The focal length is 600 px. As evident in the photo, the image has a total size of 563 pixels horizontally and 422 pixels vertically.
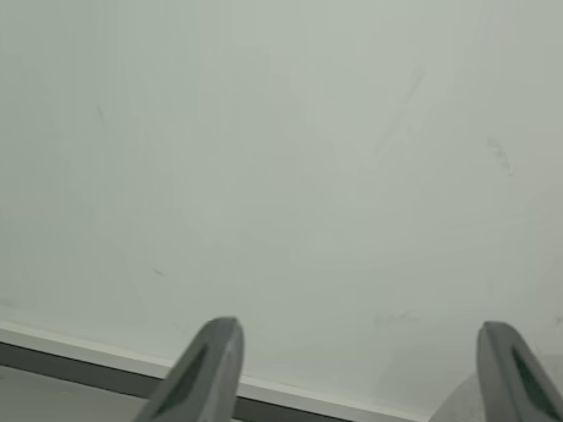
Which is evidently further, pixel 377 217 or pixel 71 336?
pixel 71 336

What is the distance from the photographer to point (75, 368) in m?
0.824

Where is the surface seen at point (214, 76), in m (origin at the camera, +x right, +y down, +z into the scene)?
(-0.068, -0.138, 0.662)

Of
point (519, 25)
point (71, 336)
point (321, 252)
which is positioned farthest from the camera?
point (71, 336)

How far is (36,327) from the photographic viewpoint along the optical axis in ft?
2.688

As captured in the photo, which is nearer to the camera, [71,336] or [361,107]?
[361,107]

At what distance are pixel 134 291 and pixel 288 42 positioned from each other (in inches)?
14.09

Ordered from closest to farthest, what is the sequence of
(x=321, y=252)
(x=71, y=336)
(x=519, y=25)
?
(x=519, y=25), (x=321, y=252), (x=71, y=336)

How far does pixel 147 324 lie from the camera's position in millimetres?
783

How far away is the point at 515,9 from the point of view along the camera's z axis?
57.5 centimetres

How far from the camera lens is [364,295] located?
70.5cm

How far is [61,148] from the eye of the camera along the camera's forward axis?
72.6cm

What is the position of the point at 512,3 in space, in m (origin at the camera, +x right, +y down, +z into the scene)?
(0.218, -0.199, 0.575)

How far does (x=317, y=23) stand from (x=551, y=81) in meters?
0.239

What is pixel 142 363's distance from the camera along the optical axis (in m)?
0.792

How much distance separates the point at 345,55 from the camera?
2.050 feet

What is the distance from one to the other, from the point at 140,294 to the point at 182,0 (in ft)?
1.132

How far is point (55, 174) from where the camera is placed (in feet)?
2.420

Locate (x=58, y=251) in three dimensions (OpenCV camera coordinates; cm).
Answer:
(-27.3, 5.2, 77.3)

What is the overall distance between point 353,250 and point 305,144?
13.0 centimetres

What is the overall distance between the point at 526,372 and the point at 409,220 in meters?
0.588

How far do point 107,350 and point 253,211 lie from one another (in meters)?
0.287

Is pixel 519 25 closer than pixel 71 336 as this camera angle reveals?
Yes
